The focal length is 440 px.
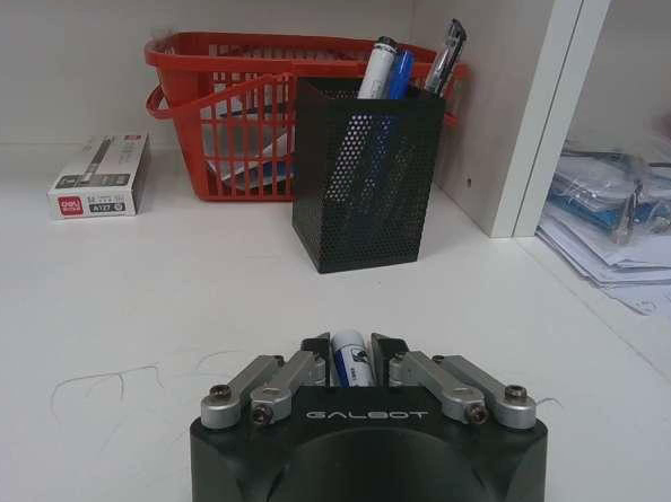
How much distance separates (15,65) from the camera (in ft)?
1.379

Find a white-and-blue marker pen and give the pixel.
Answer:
(347,354)

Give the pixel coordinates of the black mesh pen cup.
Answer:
(364, 170)

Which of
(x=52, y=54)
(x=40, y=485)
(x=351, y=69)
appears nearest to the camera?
(x=40, y=485)

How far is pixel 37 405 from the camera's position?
0.183 m

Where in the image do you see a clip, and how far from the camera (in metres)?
[449,47], 0.245 metres

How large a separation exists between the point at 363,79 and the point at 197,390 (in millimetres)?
223

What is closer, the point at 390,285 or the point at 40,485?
the point at 40,485

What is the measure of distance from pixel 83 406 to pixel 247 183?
0.686ft

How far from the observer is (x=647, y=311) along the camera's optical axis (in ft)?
0.893

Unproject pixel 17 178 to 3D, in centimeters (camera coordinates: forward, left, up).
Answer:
(38.3, 28.0, 6.4)

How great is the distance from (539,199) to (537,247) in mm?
36

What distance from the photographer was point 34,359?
0.205 meters

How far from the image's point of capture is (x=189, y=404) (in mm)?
190

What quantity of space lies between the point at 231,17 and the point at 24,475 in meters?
0.419

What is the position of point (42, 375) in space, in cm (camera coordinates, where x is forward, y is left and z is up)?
(19.7, 13.2, -5.6)

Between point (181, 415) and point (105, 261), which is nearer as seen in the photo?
point (181, 415)

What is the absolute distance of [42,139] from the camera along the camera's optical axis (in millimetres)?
458

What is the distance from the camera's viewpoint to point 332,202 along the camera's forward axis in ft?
0.861

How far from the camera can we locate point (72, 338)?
21.9 centimetres
